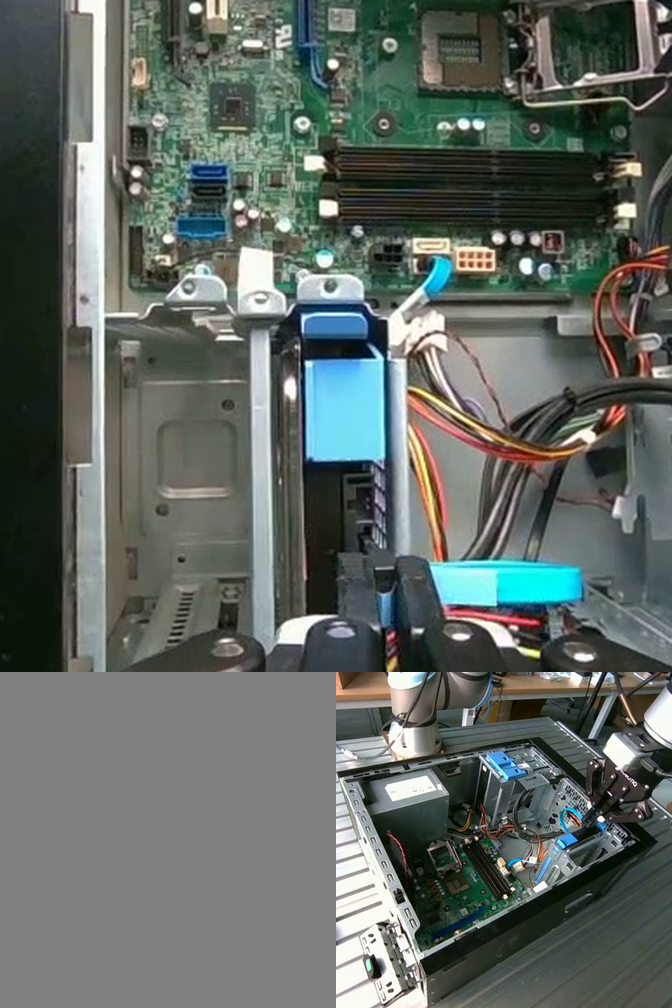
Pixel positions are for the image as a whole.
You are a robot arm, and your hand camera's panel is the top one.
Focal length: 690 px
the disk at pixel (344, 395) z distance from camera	18 cm
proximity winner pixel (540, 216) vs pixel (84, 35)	pixel (84, 35)
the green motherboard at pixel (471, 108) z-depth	33 cm
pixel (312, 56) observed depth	31 cm
